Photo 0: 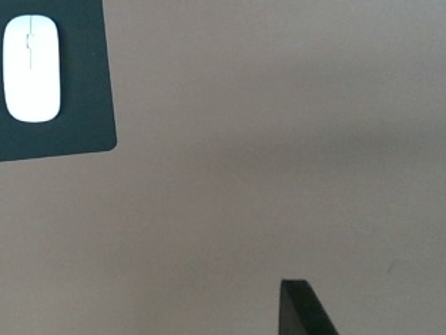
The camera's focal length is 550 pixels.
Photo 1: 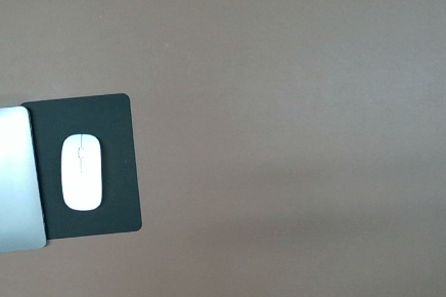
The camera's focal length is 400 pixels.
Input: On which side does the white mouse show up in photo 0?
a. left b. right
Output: a
